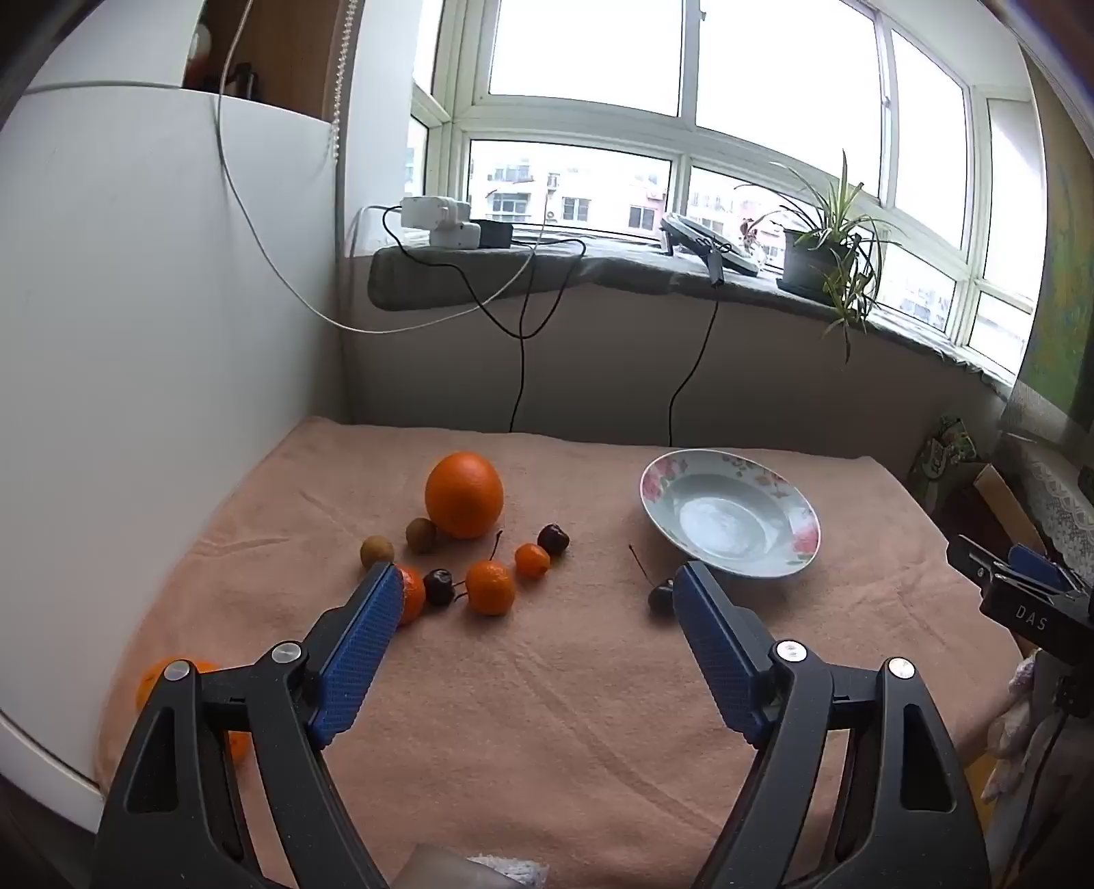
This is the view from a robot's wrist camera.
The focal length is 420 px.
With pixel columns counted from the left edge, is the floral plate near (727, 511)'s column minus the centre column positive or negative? Positive.
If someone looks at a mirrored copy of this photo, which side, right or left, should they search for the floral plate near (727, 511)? Left.
